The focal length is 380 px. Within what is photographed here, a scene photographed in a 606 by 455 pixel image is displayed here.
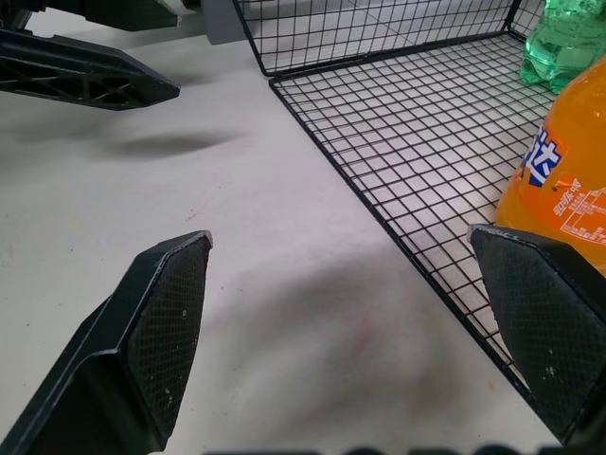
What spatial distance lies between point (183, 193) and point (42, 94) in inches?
3.05

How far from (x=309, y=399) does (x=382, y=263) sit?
0.073 meters

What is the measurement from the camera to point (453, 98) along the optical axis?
0.947 feet

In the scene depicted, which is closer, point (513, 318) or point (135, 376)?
point (135, 376)

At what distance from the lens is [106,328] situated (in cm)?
6.1

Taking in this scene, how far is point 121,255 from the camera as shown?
0.178 meters

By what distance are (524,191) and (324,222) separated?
0.094 m

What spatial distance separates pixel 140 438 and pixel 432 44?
1.235ft

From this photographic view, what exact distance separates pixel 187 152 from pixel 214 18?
5.89 inches

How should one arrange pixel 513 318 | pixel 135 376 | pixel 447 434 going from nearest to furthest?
1. pixel 135 376
2. pixel 513 318
3. pixel 447 434

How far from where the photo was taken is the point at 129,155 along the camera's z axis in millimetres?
226

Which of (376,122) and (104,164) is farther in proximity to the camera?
(376,122)

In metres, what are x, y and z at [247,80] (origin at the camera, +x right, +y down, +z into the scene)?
(-0.040, -0.114, 0.292)

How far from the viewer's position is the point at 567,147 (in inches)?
5.65

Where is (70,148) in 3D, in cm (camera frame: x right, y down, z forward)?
(-14.0, -4.8, 22.8)

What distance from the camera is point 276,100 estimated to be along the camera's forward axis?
27.5cm

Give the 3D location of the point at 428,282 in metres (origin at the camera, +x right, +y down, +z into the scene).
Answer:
(0.061, 0.027, 0.175)

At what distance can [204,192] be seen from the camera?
0.683 feet

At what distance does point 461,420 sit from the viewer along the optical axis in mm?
134

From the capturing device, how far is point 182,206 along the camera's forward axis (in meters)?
0.201

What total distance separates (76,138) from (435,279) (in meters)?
0.228

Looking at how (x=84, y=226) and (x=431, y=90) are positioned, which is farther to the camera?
(x=431, y=90)

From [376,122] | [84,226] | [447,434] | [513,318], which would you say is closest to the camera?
[513,318]
